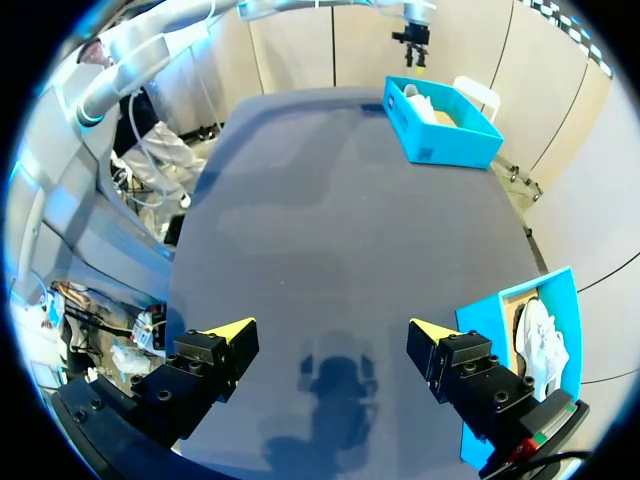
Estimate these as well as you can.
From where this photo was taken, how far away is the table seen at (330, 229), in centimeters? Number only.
45.0
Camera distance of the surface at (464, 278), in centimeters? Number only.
39.2
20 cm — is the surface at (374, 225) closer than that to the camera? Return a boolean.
False
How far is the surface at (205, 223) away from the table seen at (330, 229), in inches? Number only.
12.8
